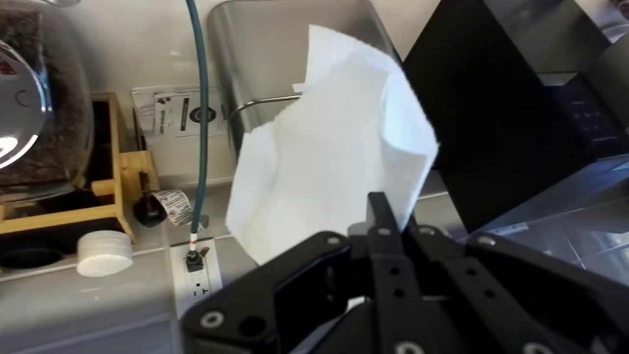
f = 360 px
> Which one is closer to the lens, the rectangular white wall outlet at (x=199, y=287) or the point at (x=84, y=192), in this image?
the point at (x=84, y=192)
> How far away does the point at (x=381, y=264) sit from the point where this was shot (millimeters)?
approximately 99 mm
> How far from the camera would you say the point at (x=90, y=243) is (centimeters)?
approximately 47 cm
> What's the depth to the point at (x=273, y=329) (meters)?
approximately 0.09 m
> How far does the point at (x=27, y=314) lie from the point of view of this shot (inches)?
approximately 20 in
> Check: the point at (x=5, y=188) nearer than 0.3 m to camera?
nope
